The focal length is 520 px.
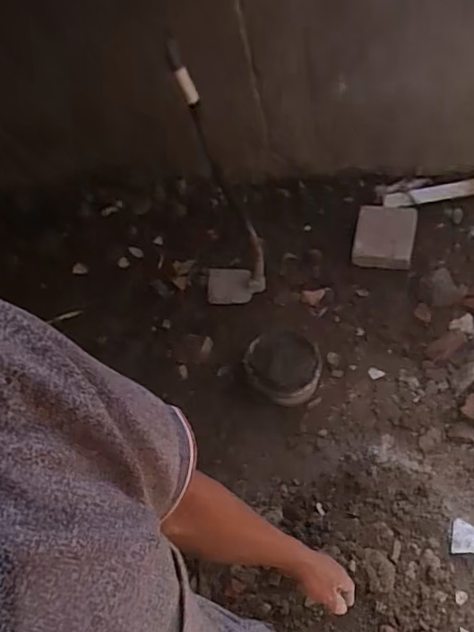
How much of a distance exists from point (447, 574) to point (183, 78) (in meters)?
1.370

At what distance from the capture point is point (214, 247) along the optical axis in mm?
2014

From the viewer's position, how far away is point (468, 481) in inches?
50.85

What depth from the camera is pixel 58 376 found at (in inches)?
9.72

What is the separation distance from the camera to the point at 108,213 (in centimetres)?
236.6

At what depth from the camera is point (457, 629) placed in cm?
106.6

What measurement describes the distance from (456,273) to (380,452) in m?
0.739

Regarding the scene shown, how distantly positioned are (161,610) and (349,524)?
112.0 centimetres

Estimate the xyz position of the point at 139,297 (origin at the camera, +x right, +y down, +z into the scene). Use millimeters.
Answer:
(-337, -34, 2023)

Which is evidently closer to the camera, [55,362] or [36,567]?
[36,567]

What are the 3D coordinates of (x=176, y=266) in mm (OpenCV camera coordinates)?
(-201, -139, 2002)

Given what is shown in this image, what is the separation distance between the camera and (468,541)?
1.189m

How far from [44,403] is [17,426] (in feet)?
0.050

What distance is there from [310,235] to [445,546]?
1250 mm

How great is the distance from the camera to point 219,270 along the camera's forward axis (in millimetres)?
1946

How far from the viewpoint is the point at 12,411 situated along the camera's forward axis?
9.05 inches

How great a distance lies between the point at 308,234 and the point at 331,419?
80.8 cm

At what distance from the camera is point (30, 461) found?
22.3cm

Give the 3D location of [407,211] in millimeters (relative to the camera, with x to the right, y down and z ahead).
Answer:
(583, -327, 1858)
